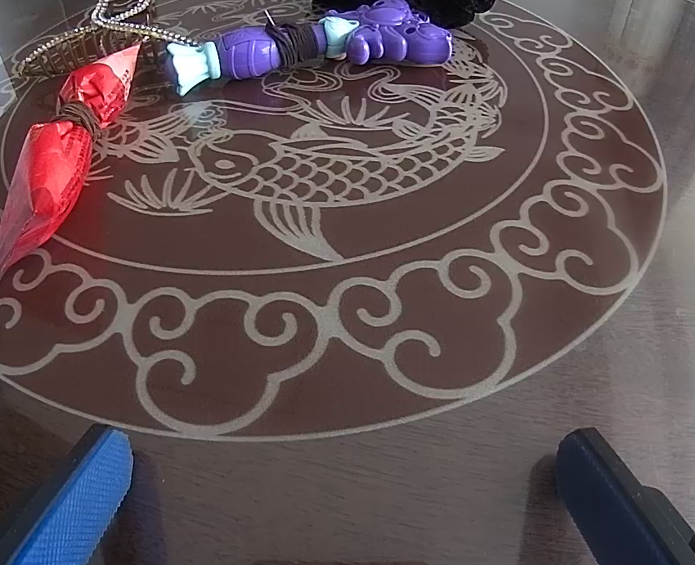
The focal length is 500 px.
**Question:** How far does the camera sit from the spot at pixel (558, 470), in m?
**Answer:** 0.101 m.

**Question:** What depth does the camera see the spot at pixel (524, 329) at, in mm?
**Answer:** 126 mm.

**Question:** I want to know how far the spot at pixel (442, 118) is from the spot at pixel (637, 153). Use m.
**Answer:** 0.082 m.

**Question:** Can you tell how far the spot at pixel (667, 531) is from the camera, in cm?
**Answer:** 6.3 cm.

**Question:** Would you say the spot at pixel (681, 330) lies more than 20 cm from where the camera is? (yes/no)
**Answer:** No.

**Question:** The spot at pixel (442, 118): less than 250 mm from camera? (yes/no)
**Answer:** Yes.

